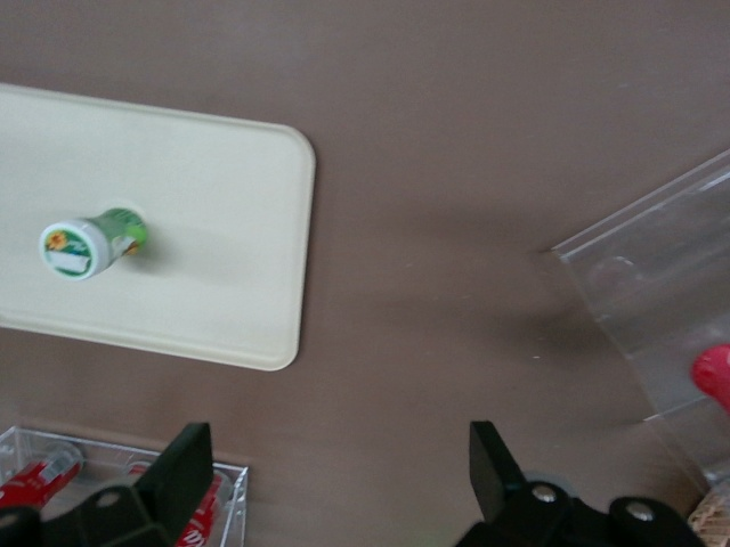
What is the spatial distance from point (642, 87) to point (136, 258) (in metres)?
0.526

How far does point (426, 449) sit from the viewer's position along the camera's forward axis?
0.535 meters

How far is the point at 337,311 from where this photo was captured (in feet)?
1.579

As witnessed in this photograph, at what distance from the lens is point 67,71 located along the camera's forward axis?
0.417 meters

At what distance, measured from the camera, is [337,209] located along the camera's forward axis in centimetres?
44.3

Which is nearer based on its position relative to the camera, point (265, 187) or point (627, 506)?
point (627, 506)

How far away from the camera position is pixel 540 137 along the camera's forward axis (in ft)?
1.330

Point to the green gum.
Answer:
(86,245)

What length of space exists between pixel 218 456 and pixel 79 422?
18.5 centimetres

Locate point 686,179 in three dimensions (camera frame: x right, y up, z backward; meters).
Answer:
(0.295, 0.089, -0.407)

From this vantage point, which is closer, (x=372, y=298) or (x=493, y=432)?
(x=493, y=432)

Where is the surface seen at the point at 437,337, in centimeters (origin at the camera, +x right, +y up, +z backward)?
(7.3, -7.0, -48.2)

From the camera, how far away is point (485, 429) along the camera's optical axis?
127 mm

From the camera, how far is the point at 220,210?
0.451 meters

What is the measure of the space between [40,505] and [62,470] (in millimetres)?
40

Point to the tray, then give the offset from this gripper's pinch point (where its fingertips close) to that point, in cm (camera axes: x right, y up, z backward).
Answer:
(228, 217), offset (-13.6, 11.2, -29.8)

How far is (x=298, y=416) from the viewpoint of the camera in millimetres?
533

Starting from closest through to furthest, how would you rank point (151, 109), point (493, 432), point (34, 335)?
point (493, 432), point (151, 109), point (34, 335)

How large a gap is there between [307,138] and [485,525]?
393 millimetres
